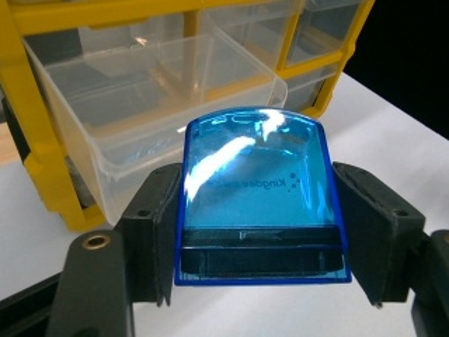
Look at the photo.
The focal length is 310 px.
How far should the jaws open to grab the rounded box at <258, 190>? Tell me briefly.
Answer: The width of the rounded box at <258, 190> is 0.045 meters.
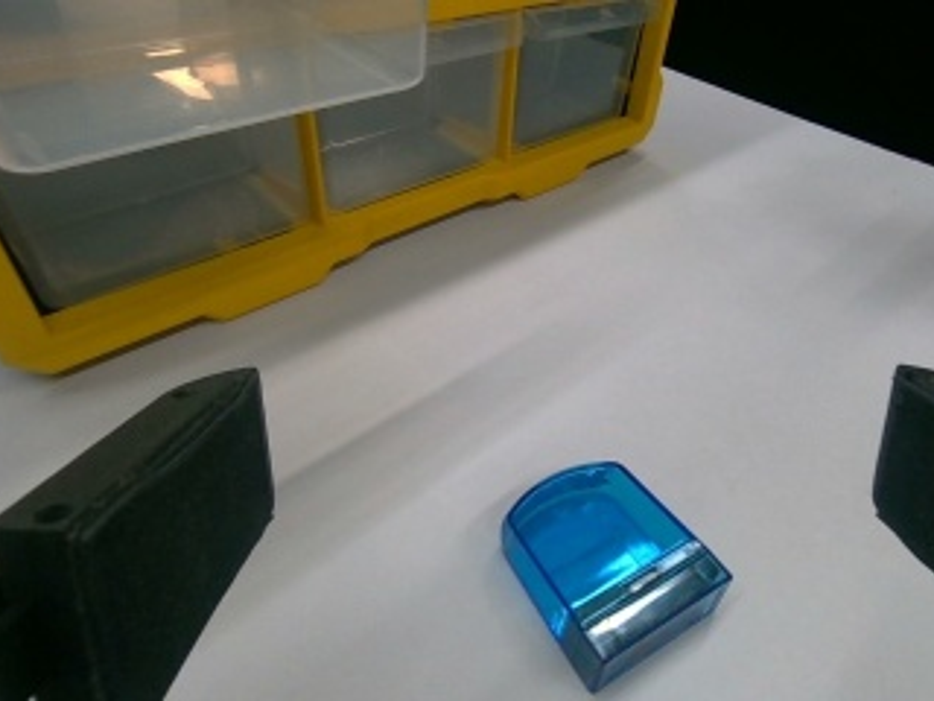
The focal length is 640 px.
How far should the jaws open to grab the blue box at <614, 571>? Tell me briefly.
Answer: The width of the blue box at <614, 571> is 0.051 meters.
